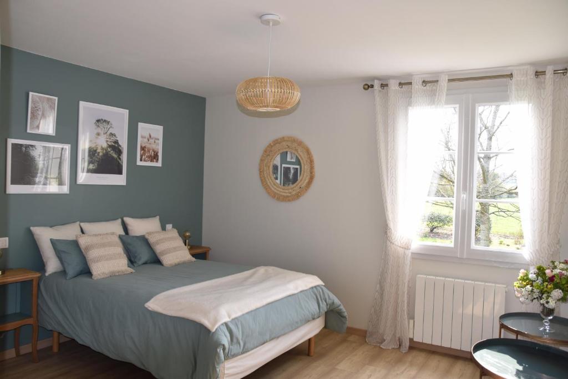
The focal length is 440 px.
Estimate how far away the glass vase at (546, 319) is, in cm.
305.5
